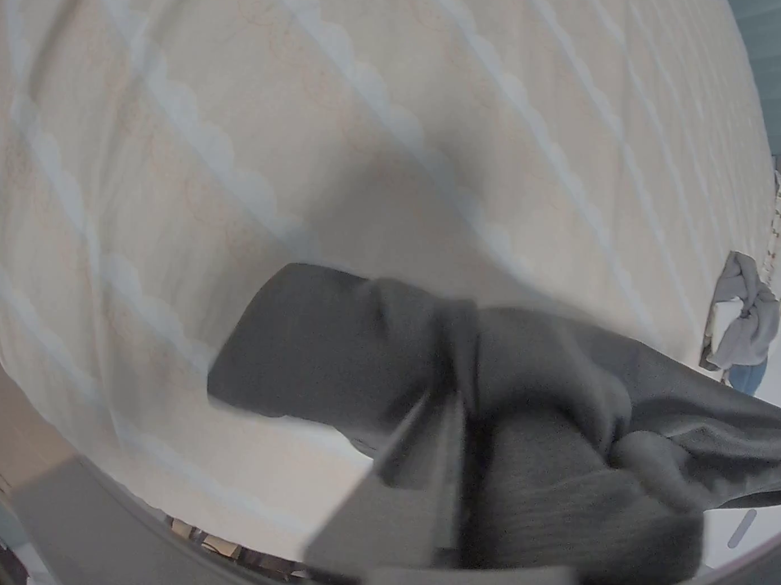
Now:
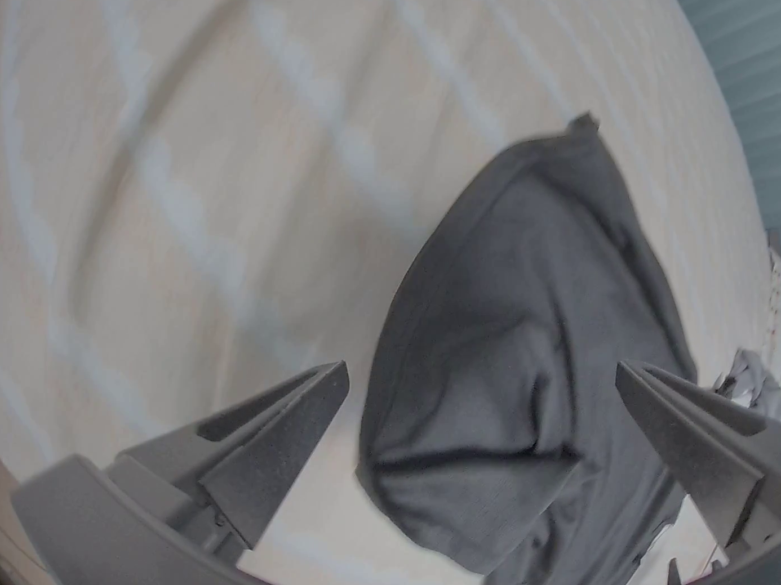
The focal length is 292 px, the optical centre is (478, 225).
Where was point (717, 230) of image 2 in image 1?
[704, 107]
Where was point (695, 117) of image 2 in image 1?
out of view
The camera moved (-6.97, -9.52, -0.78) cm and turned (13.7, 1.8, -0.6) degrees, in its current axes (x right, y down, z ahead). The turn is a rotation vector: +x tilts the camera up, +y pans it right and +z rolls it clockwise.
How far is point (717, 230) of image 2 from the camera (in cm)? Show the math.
Match in image 1: (704, 107)
Lens distortion: too large to triangulate
Depth ≈ 41.5 cm
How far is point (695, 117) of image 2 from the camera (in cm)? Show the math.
Match in image 1: out of view, so can't triangulate
Depth ≈ 43.9 cm
